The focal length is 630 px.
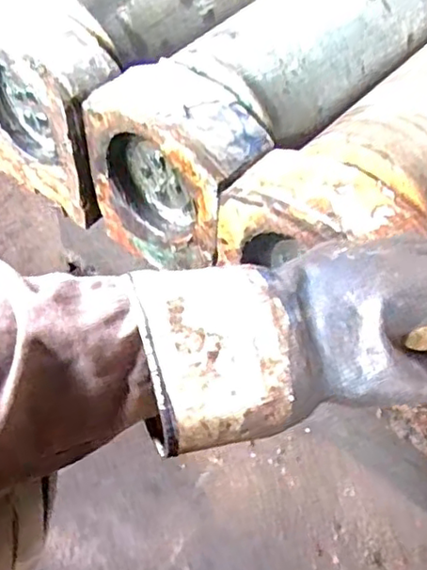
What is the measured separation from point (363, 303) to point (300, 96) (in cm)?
28.1

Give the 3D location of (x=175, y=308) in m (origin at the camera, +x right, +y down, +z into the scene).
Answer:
(-0.020, 0.013, 0.328)

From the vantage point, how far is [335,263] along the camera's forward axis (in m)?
0.362

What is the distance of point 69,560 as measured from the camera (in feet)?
2.487

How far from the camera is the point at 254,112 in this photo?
534mm

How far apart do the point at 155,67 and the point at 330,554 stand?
605 mm

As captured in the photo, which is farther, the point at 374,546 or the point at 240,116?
the point at 374,546

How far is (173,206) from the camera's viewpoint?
577 millimetres

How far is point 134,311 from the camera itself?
12.94 inches

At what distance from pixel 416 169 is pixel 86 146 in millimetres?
278

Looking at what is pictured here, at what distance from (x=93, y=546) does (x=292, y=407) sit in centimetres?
55.1

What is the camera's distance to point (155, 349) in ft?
1.039

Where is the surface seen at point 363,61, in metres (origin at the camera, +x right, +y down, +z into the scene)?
(0.132, -0.198, 0.607)

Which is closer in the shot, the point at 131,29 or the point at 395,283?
the point at 395,283

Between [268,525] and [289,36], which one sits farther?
[268,525]

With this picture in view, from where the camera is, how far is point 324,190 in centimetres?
47.6

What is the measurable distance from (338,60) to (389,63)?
66 millimetres

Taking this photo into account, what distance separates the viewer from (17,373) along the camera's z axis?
1.002ft

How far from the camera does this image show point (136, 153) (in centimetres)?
56.5

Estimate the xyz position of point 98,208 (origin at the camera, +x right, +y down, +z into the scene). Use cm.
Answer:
(-11.9, -7.7, 65.0)

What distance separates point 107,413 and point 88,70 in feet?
1.128

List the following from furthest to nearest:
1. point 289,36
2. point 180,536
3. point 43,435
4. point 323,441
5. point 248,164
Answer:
point 323,441 > point 180,536 > point 289,36 > point 248,164 > point 43,435

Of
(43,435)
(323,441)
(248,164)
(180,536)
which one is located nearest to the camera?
(43,435)
